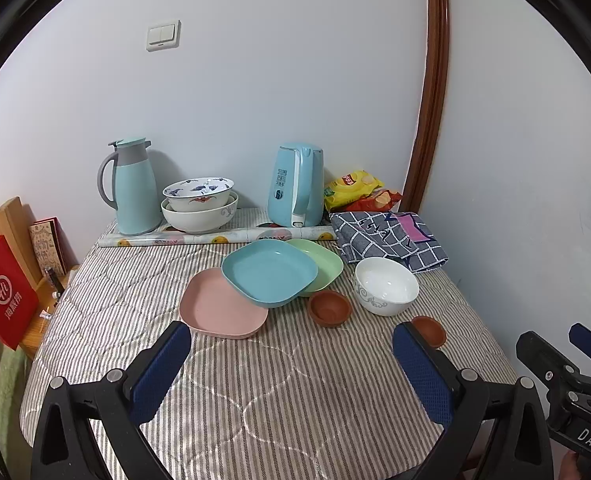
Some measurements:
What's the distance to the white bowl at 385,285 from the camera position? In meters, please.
It's roughly 0.435 m from the lens.
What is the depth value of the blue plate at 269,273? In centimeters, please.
Estimated at 41.2 cm.
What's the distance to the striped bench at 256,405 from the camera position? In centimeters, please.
The camera is 24.9 cm from the striped bench at 256,405.
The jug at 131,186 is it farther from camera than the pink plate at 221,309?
Yep.
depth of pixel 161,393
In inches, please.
It's about 2.7 in away.
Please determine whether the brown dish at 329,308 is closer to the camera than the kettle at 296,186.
Yep.
